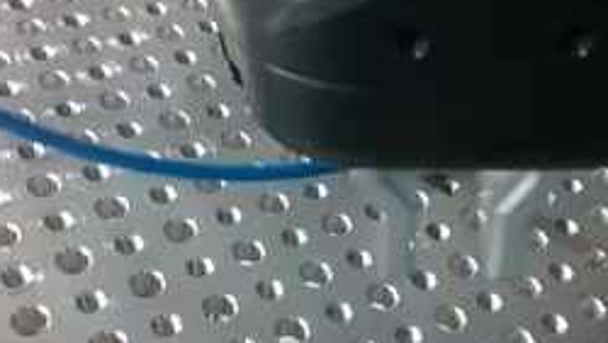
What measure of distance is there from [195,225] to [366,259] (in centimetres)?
4.9

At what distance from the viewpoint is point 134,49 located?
0.862 feet

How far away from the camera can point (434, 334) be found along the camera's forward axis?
196 mm

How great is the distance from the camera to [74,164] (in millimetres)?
224

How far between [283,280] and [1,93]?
0.11 m

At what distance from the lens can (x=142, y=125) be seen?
239 millimetres

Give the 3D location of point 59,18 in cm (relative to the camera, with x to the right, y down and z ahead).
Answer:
(-8.3, -5.2, 26.9)

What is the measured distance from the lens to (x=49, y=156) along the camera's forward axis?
225 mm

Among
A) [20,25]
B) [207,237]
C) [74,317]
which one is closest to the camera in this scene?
[74,317]

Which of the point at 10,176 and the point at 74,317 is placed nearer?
the point at 74,317

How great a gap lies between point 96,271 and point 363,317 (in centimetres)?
7.1

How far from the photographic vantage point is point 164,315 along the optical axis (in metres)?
0.19

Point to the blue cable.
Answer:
[54,144]

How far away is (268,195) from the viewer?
0.23 m

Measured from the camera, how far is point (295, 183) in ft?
0.75

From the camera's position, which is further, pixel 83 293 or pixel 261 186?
pixel 261 186

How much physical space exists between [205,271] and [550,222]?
0.11 meters

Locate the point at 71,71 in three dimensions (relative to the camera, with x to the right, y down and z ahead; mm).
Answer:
(-74, -32, 251)
